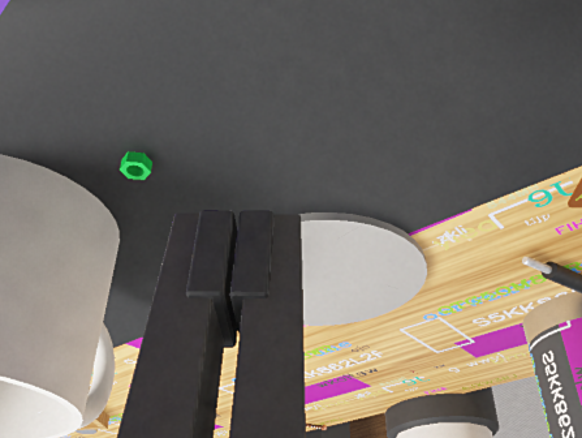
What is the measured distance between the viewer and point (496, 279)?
0.291 metres

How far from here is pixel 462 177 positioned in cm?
22.5

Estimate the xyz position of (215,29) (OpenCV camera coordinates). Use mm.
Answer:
(-22, -55, 171)

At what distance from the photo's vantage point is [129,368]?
388 mm

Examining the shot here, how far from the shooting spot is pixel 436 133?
205 millimetres

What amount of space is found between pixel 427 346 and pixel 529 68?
22.0cm

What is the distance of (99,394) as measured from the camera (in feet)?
0.899

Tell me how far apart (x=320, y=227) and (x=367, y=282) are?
0.054 m

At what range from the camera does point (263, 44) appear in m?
0.175

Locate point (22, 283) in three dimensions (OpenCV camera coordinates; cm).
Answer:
(-8.9, 2.2, 19.6)

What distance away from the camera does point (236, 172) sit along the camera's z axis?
0.223m

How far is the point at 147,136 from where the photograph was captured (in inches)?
8.16
